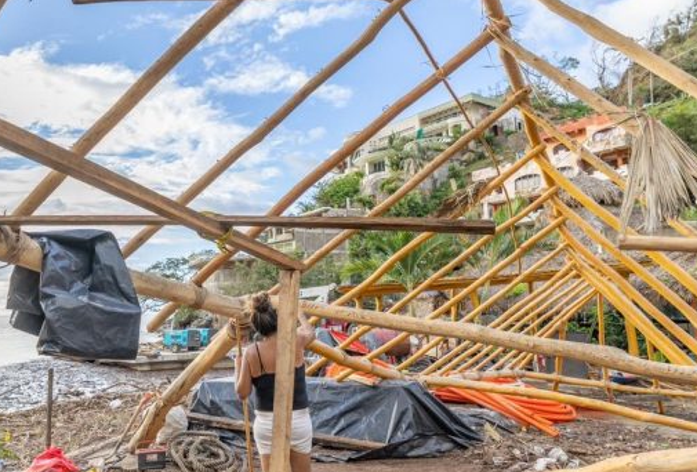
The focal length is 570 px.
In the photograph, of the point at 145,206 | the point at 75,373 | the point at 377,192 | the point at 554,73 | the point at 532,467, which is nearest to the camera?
the point at 145,206

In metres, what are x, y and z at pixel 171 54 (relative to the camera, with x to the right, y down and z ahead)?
(-1.04, -1.06, 3.24)

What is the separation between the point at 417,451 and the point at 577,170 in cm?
1859

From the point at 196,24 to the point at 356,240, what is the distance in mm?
19134

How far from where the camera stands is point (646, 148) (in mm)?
3737

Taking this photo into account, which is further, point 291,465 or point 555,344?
point 291,465

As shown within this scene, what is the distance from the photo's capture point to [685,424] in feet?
22.9

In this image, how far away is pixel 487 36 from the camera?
18.3 ft

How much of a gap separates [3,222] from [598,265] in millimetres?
8600

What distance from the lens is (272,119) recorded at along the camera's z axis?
4.33 meters

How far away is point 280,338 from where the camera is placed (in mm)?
3623

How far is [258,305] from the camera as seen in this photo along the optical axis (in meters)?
4.57

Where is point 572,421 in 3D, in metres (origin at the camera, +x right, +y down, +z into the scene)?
(3.89, 3.35, 10.77)

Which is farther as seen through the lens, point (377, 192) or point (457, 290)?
point (377, 192)

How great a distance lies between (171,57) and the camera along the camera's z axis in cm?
324

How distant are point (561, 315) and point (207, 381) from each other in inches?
295

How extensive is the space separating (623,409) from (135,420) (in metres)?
6.74

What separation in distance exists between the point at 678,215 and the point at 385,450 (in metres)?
5.48

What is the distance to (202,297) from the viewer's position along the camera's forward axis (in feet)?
14.1

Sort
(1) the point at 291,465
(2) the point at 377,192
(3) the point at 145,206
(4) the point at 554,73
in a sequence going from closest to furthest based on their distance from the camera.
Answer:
(3) the point at 145,206, (1) the point at 291,465, (4) the point at 554,73, (2) the point at 377,192

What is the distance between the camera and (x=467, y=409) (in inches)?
404

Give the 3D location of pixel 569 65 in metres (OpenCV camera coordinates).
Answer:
(13.50, -10.65, 39.25)

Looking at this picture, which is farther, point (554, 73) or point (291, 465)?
point (554, 73)
